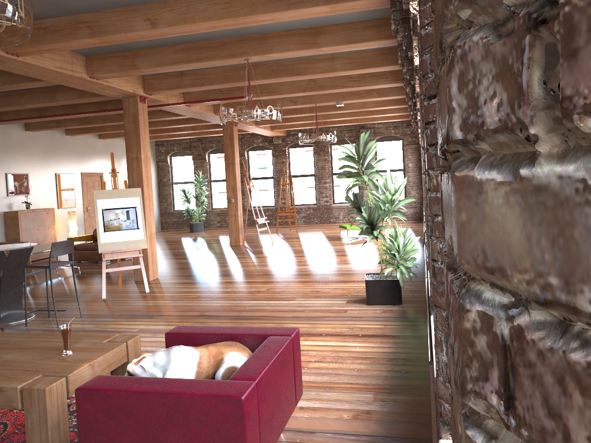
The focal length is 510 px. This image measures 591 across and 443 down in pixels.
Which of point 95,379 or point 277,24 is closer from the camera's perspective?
point 95,379

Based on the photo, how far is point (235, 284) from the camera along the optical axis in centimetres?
789

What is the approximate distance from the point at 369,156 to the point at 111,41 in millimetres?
3156

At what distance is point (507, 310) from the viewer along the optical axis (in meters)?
0.26

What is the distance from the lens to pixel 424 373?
3.93m

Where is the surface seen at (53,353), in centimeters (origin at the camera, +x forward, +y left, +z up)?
(316, 149, -96)

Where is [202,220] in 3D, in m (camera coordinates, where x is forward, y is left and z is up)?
(18.25, 3.31, -0.81)

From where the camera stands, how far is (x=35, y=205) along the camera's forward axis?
12.7 m

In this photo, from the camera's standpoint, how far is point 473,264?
285 mm

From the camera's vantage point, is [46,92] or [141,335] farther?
[46,92]

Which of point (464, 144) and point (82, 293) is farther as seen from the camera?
point (82, 293)

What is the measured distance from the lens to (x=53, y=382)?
268cm

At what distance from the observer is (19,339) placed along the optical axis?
352 centimetres

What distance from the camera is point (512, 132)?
0.81ft

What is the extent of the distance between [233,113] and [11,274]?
338 centimetres

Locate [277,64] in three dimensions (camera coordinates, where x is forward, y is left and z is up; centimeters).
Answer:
(784, 28, 205)

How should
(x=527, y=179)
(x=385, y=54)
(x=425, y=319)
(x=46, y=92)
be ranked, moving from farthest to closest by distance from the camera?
(x=46, y=92)
(x=385, y=54)
(x=425, y=319)
(x=527, y=179)

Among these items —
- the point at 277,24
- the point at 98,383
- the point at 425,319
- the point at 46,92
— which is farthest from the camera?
the point at 46,92

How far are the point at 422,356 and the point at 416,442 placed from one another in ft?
4.67

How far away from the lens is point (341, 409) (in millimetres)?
3399

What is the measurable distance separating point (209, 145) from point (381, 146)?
598 cm

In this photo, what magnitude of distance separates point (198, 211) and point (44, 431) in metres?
15.8

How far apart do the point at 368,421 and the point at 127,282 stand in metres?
6.21
